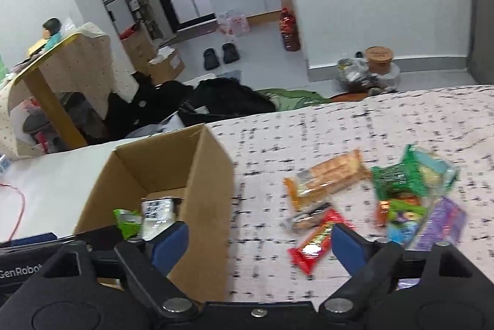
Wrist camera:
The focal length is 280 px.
If tape were laid horizontally from the left edge of the picture, which would it reach only using more tape, the purple packet near (439, 222) or the red bar?
The purple packet
With a barrier placed midway between the purple packet near (439, 222) and the orange cracker packet near (328, 176), which side of it in the image, right or left, would the arm reach to grab the orange cracker packet near (328, 176)?
Left
Reading the photo row by row from the top, which of the orange cracker packet near (328, 176) or the red bar would you reach first?
The orange cracker packet
